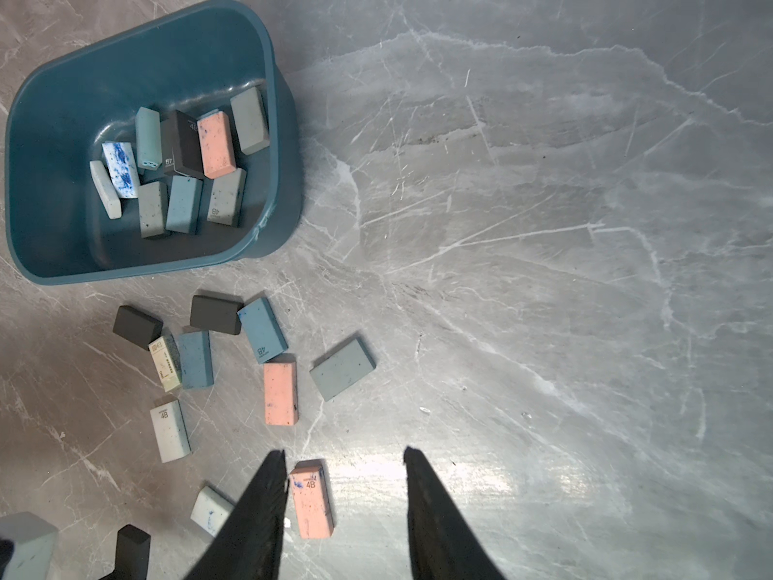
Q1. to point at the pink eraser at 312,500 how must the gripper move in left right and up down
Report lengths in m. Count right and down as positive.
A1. [-0.026, 0.156]

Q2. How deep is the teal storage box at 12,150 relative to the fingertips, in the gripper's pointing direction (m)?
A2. 0.218

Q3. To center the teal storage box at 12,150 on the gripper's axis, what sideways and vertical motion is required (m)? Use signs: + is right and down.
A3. [-0.275, -0.060]

